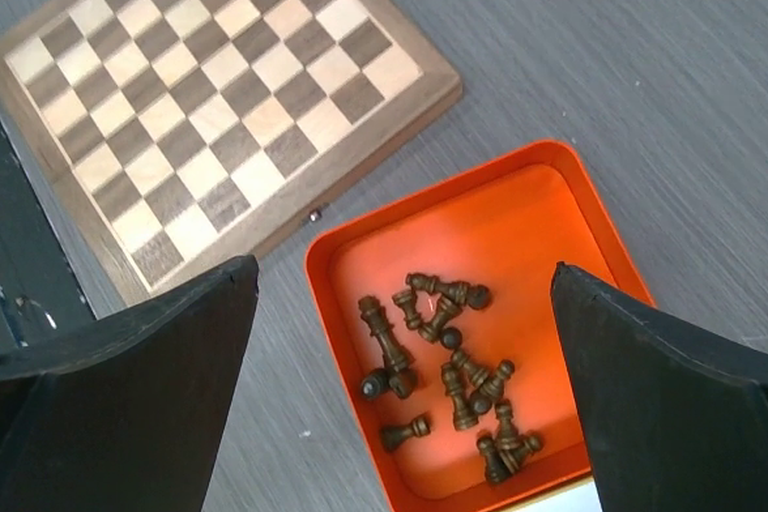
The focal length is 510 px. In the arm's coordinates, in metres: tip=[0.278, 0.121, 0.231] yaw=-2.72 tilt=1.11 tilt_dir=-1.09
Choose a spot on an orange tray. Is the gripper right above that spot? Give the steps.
Orange tray: pixel (495, 226)
Going straight down, the gripper lands at: (440, 306)
Error right in the image ≈ 0.038 m
Error up in the image ≈ 0.056 m
Image right, in the arm's axes = (cos(yaw), sin(yaw)) = (cos(-2.72), sin(-2.72)) = (-0.912, -0.409)
Image up, in the arm's axes = (-sin(yaw), cos(yaw)) = (0.409, -0.912)
Move = error right × image right + error up × image up = 0.038 × (-0.912, -0.409) + 0.056 × (0.409, -0.912) = (-0.012, -0.067) m
New position = tip + move = (0.278, 0.121) + (-0.012, -0.067) = (0.266, 0.054) m
Distance to move = √((-0.012)² + (-0.067)²) = 0.068 m
Lined up (within 0.02 m)? 0.068 ≥ 0.02, so no
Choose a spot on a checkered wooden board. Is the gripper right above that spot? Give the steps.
Checkered wooden board: pixel (205, 86)
Going straight down, the gripper lands at: (440, 306)
Error right in the image ≈ -0.175 m
Error up in the image ≈ 0.162 m
Image right, in the arm's axes = (cos(yaw), sin(yaw)) = (cos(-2.72), sin(-2.72)) = (-0.912, -0.409)
Image up, in the arm's axes = (-sin(yaw), cos(yaw)) = (0.409, -0.912)
Move = error right × image right + error up × image up = -0.175 × (-0.912, -0.409) + 0.162 × (0.409, -0.912) = (0.226, -0.076) m
New position = tip + move = (0.278, 0.121) + (0.226, -0.076) = (0.504, 0.045) m
Distance to move = √(0.226² + (-0.076)²) = 0.238 m
Lined up (within 0.02 m)? 0.238 ≥ 0.02, so no
